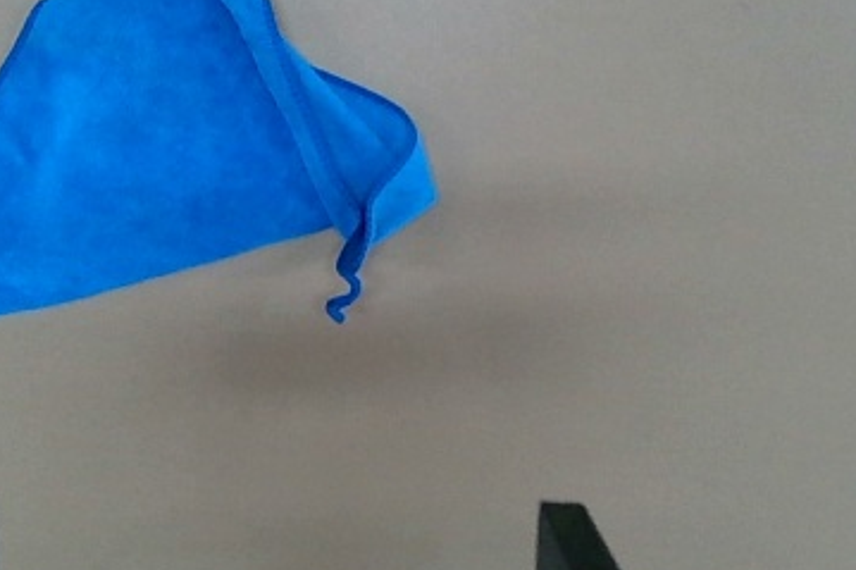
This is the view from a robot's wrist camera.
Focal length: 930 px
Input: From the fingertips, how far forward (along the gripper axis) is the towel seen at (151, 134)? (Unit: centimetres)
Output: 39.3 centimetres
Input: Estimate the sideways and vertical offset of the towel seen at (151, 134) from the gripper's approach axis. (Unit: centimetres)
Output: 9.4 centimetres left; 4.4 centimetres up
